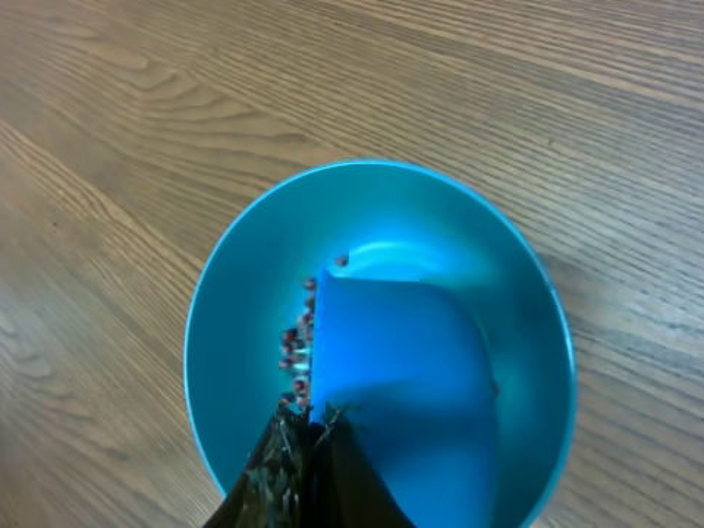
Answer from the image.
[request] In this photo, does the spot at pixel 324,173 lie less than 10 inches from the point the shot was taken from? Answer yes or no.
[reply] Yes.
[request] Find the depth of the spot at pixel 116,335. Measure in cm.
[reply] Around 38.0 centimetres.
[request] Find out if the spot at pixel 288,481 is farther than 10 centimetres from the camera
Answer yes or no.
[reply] No.
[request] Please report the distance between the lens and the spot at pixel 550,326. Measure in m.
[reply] Around 0.172 metres.
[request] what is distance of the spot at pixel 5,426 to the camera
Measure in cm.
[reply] Around 42.6 centimetres.
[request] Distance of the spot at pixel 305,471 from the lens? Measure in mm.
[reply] Around 70 millimetres.
